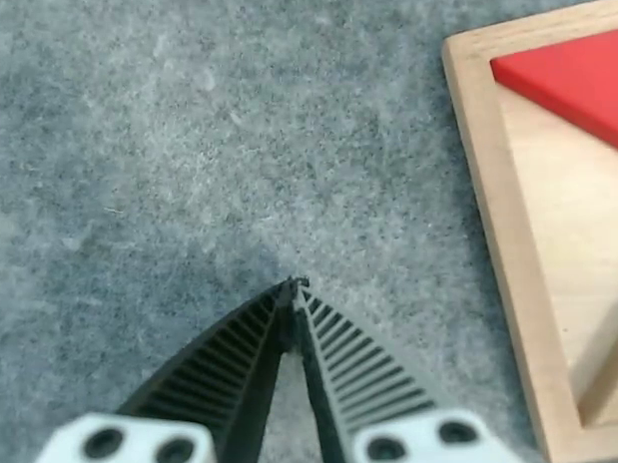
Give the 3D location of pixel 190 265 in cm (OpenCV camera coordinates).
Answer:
(-3.6, 1.1, 13.8)

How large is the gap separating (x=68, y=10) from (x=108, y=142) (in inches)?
1.89

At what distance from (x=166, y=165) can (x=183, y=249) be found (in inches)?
1.08

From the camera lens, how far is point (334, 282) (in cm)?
13.4

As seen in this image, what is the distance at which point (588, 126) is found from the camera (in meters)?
0.126

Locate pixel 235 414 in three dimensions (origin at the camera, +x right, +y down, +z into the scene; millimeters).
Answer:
(-13, 33, 81)

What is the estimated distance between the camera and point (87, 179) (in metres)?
0.143

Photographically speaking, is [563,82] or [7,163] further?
[7,163]

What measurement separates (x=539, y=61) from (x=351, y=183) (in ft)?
0.201

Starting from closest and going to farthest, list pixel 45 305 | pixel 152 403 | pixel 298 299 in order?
pixel 152 403 → pixel 298 299 → pixel 45 305

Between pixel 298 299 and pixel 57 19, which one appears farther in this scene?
pixel 57 19

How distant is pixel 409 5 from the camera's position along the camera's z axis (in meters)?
0.140

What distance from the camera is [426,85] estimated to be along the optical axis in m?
0.137

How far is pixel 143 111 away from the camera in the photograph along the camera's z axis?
0.144m

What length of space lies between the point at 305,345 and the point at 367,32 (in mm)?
97

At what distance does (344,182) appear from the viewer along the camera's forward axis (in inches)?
5.38

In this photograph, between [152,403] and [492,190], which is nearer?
[152,403]

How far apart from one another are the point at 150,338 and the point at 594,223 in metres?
0.133

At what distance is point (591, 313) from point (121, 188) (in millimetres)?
143

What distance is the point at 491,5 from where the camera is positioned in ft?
0.453

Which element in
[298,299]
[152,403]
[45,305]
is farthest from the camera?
[45,305]

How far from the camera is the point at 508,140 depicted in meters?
0.126

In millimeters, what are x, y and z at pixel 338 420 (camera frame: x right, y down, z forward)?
(5, 33, 79)
